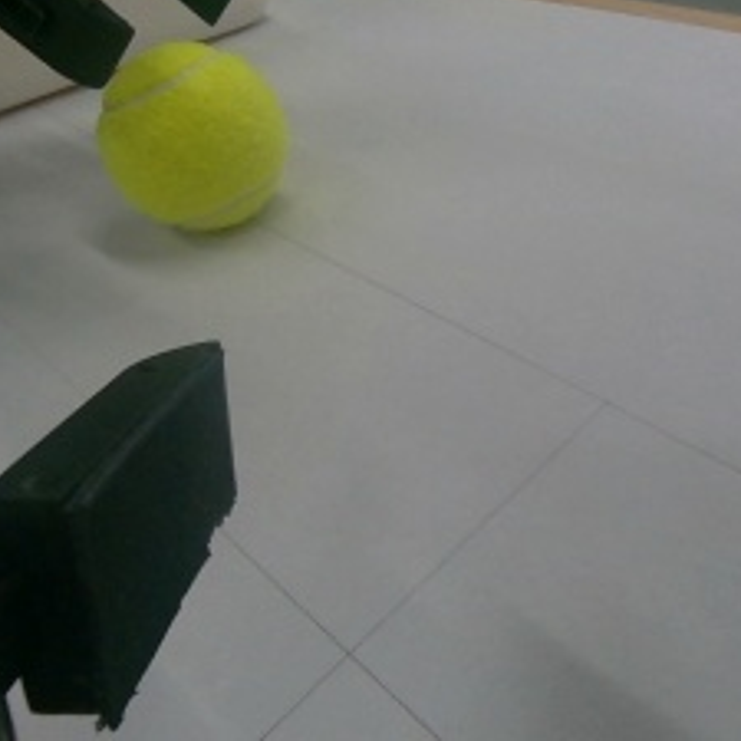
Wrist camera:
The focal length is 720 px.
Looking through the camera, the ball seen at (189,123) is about 24 centimetres away.
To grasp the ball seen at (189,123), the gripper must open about 6 centimetres.
